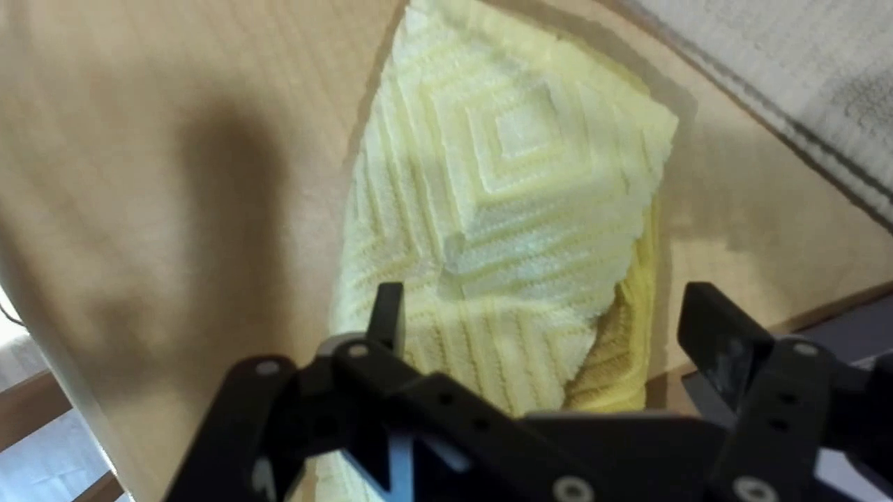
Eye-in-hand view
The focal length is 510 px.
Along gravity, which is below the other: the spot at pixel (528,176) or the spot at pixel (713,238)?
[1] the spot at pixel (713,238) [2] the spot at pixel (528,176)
1
